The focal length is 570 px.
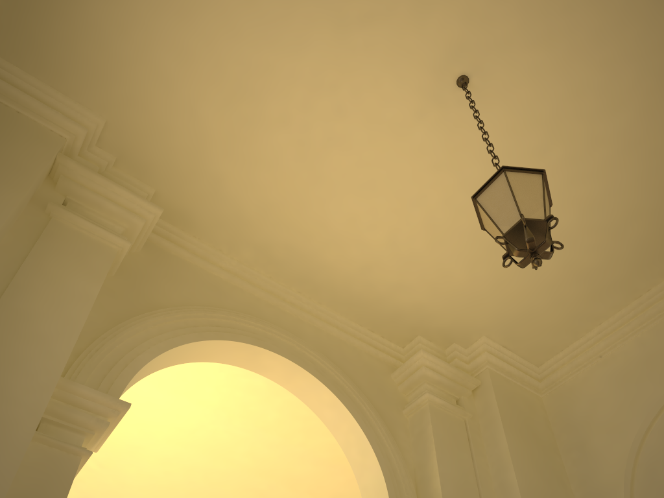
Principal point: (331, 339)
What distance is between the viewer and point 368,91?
4.87 meters

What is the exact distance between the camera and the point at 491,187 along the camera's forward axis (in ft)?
11.0

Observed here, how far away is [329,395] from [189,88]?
3152 millimetres

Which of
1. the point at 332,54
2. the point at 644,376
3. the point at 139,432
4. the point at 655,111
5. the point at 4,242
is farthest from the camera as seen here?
the point at 139,432

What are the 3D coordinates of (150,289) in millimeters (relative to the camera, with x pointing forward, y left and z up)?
(5309, 1700, 468)

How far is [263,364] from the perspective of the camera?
582 centimetres

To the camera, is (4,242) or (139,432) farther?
(139,432)

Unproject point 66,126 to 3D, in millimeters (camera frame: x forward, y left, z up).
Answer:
(4869, 2277, 1825)

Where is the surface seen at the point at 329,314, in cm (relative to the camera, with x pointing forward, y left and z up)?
(661, 3, 29)

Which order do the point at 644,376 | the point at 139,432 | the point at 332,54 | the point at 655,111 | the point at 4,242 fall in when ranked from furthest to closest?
the point at 139,432 > the point at 644,376 > the point at 655,111 > the point at 332,54 > the point at 4,242

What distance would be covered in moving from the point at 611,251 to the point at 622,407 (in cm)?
173

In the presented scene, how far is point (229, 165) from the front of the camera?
211 inches

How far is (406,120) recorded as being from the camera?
5055 millimetres

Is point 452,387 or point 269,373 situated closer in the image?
point 269,373

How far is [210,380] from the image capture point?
770 centimetres

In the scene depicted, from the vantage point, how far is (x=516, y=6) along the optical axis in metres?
4.41

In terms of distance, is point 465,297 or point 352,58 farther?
point 465,297

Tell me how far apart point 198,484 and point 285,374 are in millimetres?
4575

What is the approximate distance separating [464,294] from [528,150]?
1764 mm

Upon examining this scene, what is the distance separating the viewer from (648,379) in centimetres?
619

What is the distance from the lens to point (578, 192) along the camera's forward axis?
219 inches

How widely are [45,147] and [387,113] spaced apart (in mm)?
2897

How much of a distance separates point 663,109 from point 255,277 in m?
4.17
